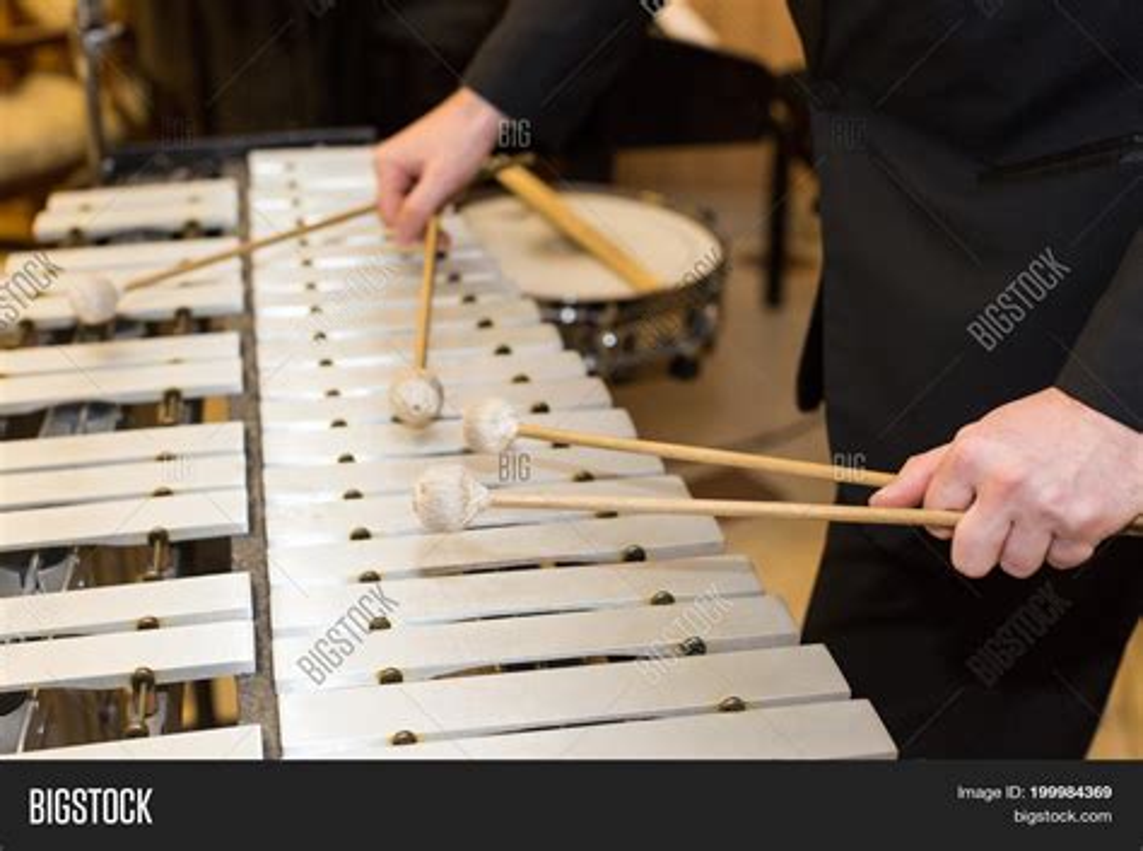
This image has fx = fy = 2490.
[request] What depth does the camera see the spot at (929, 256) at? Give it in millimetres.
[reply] 1858mm
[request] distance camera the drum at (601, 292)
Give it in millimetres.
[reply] 2680mm
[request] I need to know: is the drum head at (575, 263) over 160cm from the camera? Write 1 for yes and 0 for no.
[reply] 1
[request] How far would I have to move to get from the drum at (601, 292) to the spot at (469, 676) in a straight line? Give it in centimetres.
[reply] 111.6cm
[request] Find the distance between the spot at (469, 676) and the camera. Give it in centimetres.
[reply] 161.1cm
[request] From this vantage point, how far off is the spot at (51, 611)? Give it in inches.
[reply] 65.1in
